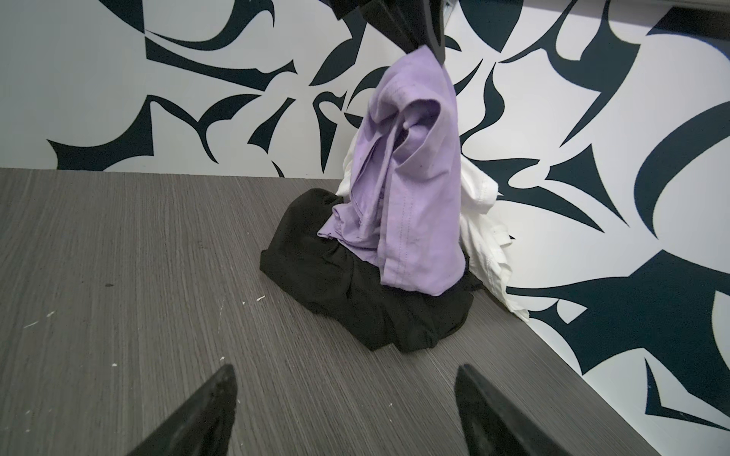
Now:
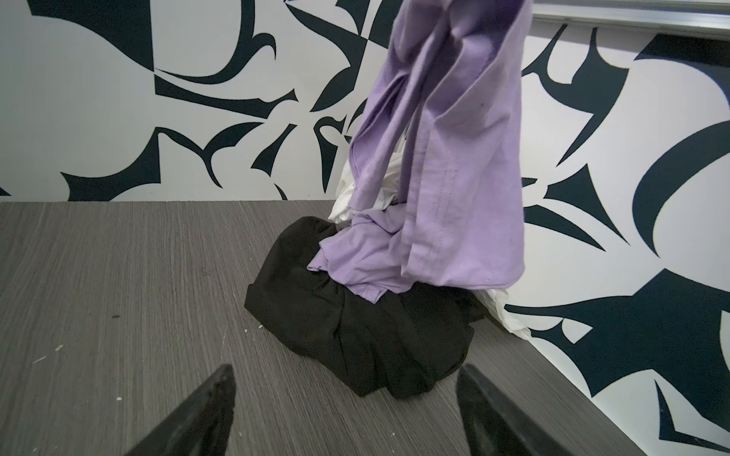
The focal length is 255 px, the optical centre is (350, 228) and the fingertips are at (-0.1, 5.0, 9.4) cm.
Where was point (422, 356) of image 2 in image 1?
[427, 317]
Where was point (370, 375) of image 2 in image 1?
[380, 331]
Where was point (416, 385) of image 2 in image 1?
[421, 341]
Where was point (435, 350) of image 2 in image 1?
[439, 313]
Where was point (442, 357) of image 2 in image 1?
[445, 319]
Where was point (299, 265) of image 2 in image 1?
[308, 234]
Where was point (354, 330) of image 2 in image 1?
[364, 292]
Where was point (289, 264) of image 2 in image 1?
[299, 232]
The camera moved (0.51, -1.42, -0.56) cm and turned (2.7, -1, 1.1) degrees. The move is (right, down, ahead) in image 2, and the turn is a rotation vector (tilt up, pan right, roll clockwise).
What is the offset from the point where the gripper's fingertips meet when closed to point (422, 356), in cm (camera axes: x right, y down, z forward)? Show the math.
Same point in image 1: (427, 317)
Lens distortion: small, but non-square pixels can throw off triangulation
Estimated depth ≈ 28.0 cm
Right of the camera ≈ 7.9 cm
Down from the camera ≈ 13.2 cm
Offset = (right, down, depth) - fingertips = (7.9, 13.2, 28.0) - (-0.1, 5.0, 9.4) = (8.0, 8.2, 18.6) cm
Between the fingers? no
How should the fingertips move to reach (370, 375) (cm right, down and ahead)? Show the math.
Same point in image 1: (380, 331)
Lens distortion: small, but non-square pixels can throw off triangulation
Estimated depth ≈ 25.9 cm
Right of the camera ≈ 2.0 cm
Down from the camera ≈ 14.0 cm
Offset = (right, down, depth) - fingertips = (2.0, 14.0, 25.9) - (-0.1, 5.0, 9.4) = (2.1, 9.0, 16.5) cm
Between the fingers? no
